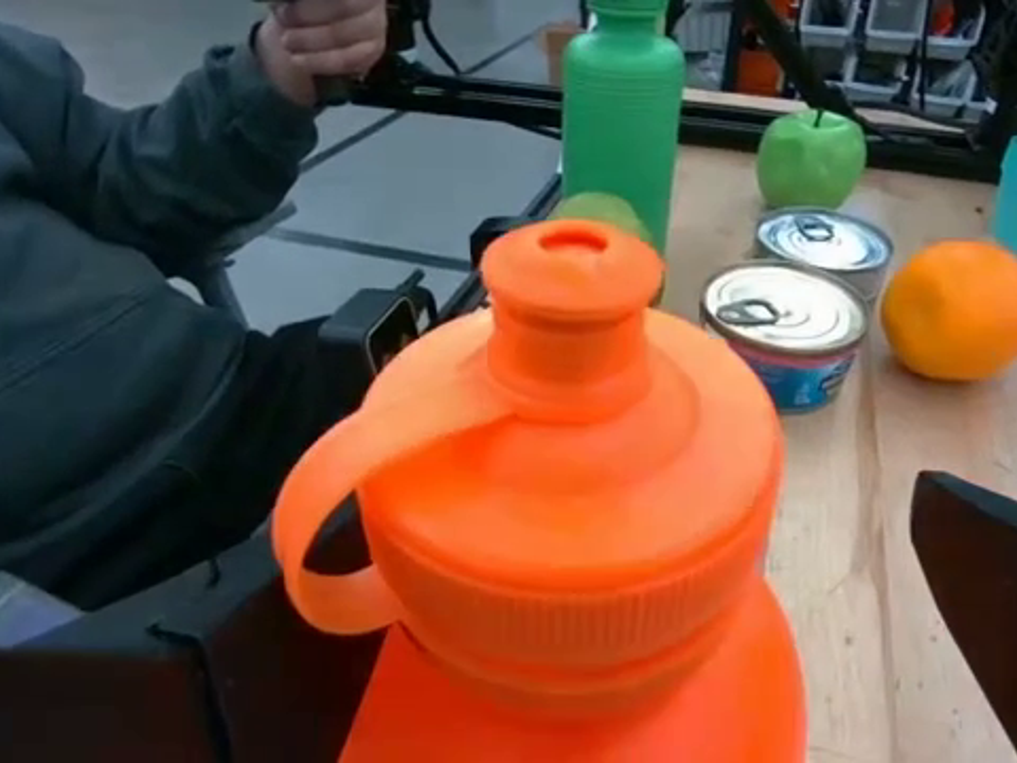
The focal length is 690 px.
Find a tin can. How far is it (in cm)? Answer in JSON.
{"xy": [784, 310], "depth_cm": 34.8}
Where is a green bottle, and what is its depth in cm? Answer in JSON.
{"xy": [623, 62], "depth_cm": 37.9}
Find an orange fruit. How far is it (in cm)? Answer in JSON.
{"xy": [958, 304], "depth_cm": 33.7}
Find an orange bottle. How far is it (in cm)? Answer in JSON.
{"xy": [554, 454], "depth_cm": 7.3}
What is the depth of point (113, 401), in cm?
42.8
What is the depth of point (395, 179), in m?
2.685
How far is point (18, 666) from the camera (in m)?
0.043
